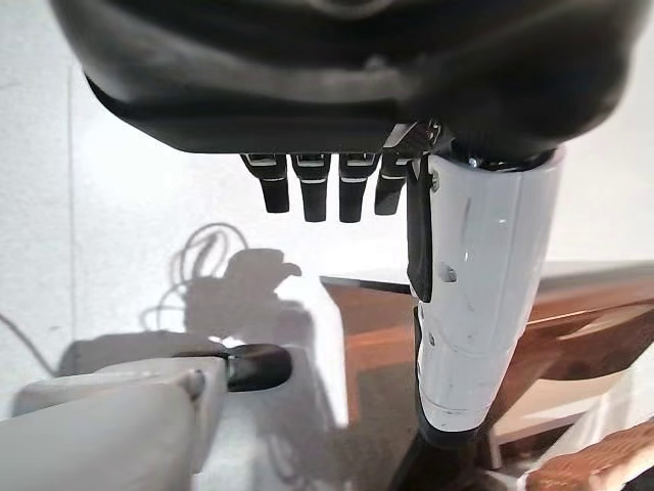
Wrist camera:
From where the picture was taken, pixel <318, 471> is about 49.0 cm away.
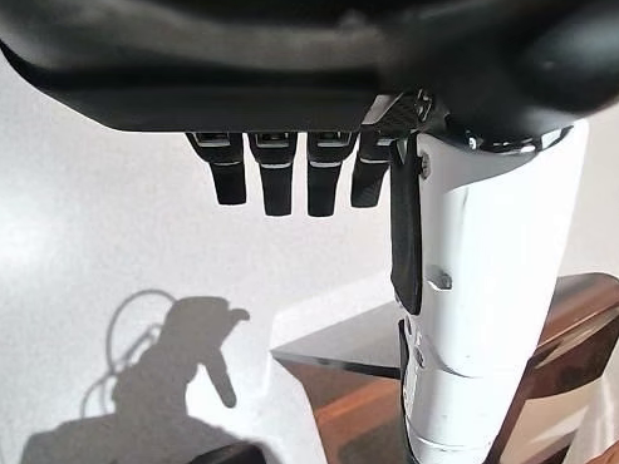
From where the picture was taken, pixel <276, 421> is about 57.6 cm away.
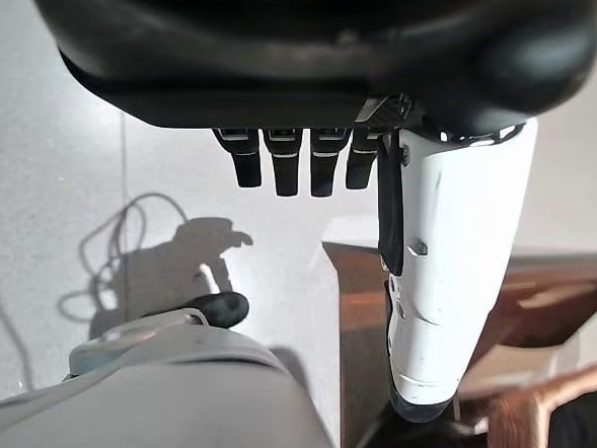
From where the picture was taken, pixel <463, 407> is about 72.9 cm away.
